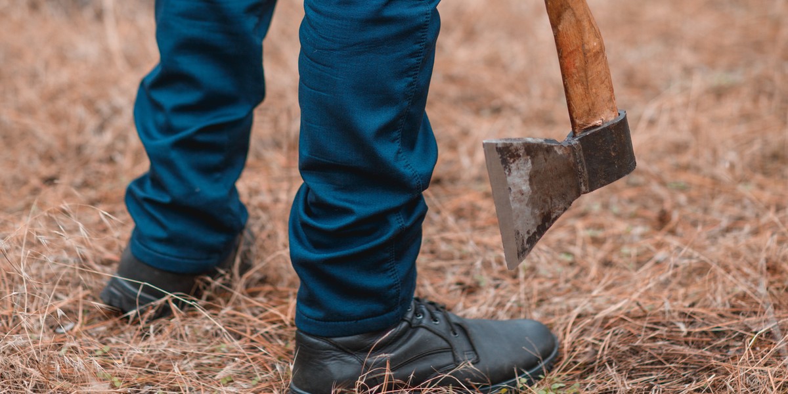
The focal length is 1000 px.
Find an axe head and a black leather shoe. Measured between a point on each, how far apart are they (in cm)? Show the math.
Axe head: at (551, 178), depth ≈ 105.1 cm
Black leather shoe: at (162, 284), depth ≈ 124.8 cm
Difference across the image ≈ 47.2 cm
Depth difference = 124.8 − 105.1 = 19.7 cm
Total distance = √(difference across the image² + depth difference²) = √(47.2² + 19.7²) = 51.1 cm
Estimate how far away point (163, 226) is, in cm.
122.1
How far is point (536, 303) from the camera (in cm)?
135.9
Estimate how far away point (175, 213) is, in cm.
122.2
